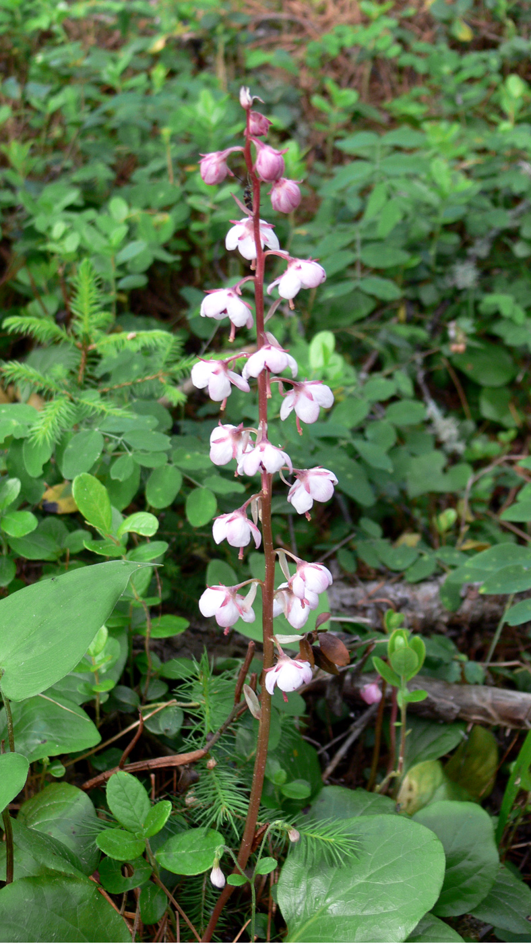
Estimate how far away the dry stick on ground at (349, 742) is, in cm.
37.0
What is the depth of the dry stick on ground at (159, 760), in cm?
30.8
